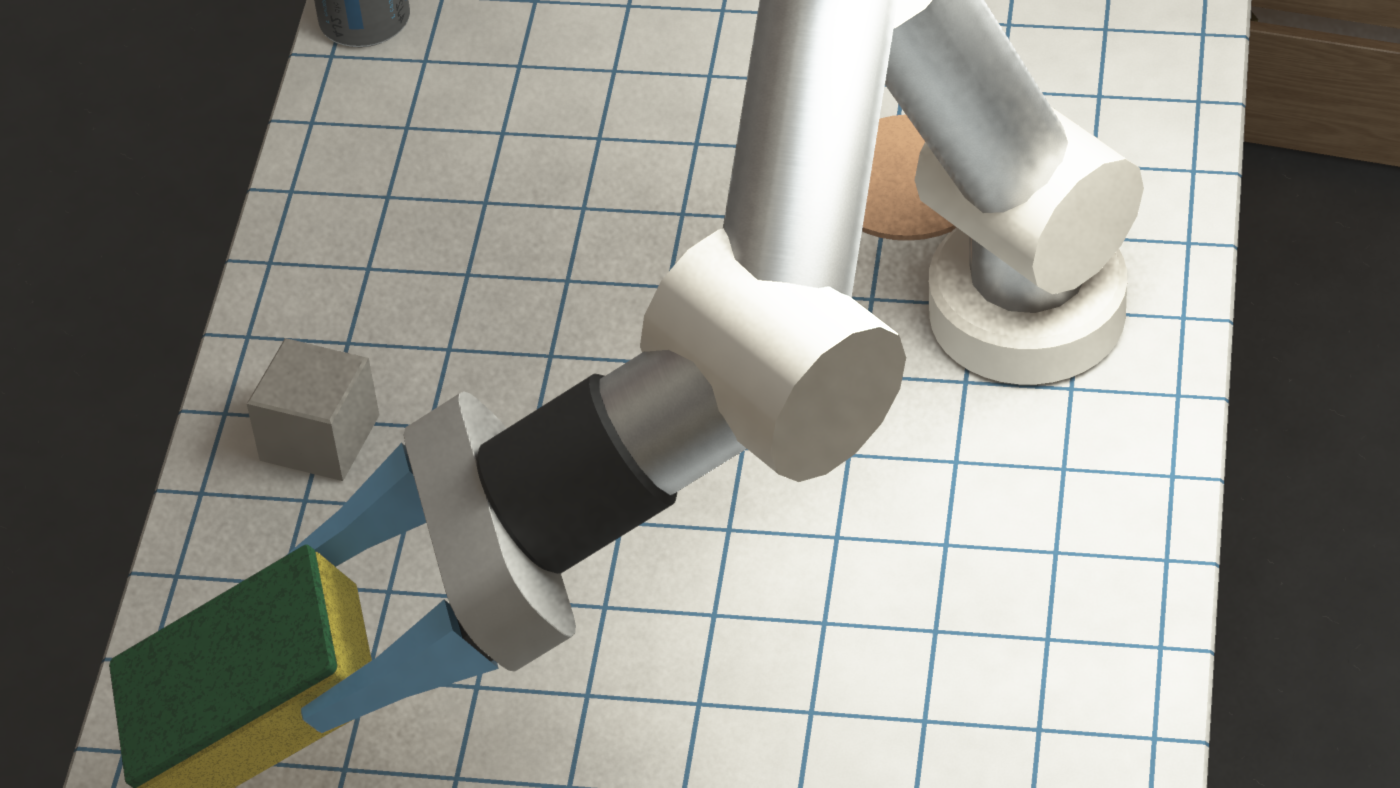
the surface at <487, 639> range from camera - 155 centimeters
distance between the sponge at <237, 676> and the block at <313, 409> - 25 centimeters
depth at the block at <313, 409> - 183 centimeters
